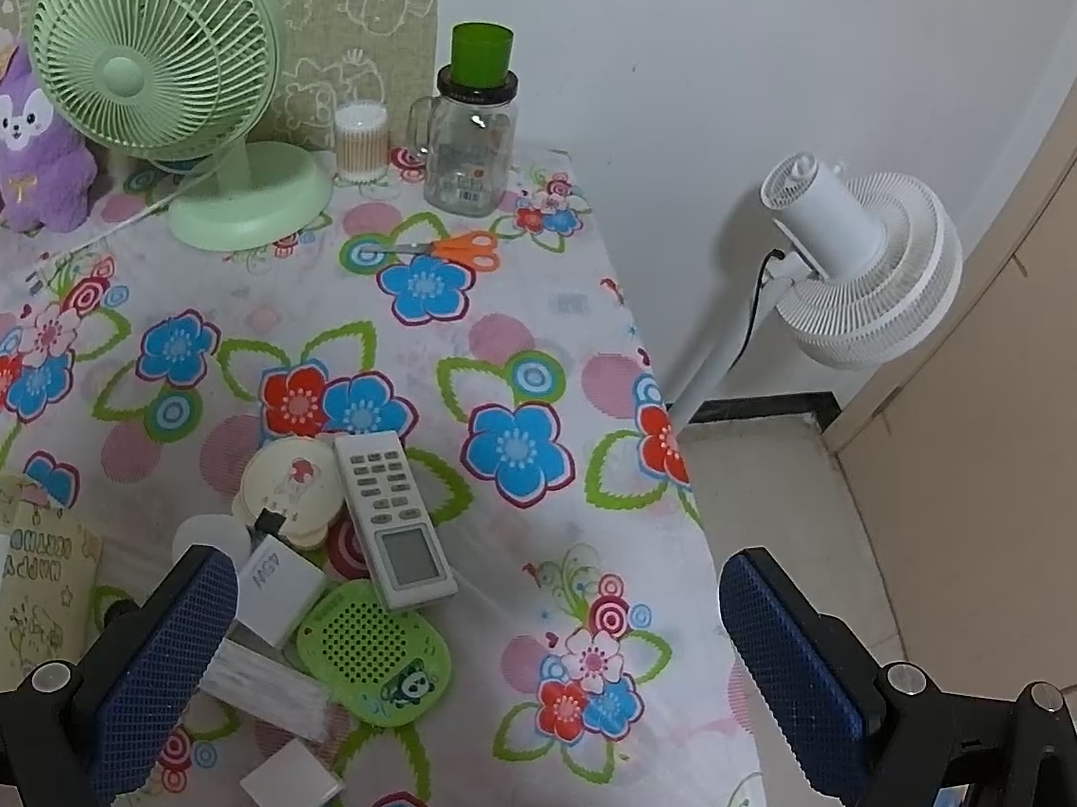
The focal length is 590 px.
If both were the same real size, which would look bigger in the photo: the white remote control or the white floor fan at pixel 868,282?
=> the white remote control
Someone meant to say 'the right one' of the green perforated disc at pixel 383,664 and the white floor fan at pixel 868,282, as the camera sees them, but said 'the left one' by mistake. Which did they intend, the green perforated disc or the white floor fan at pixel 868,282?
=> the white floor fan
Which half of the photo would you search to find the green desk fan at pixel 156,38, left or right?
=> left
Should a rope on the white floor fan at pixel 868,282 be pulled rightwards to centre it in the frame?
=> no
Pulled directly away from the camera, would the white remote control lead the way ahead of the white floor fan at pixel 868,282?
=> no
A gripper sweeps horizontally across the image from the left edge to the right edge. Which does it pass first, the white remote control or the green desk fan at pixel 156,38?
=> the green desk fan
